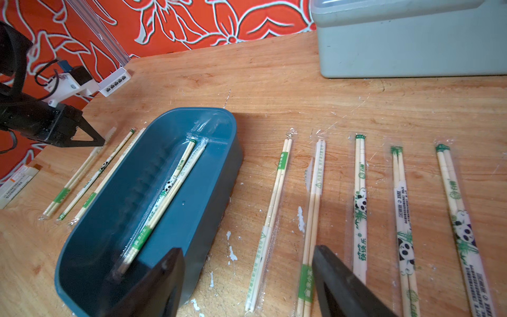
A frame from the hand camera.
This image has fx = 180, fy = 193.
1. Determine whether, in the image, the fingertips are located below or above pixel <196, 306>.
Above.
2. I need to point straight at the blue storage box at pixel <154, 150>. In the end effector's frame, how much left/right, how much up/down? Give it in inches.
6.3 inches to the left, then 1.5 inches down.
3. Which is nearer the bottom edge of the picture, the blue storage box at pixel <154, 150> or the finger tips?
The finger tips.
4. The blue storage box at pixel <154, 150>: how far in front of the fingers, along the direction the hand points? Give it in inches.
8.1 inches.
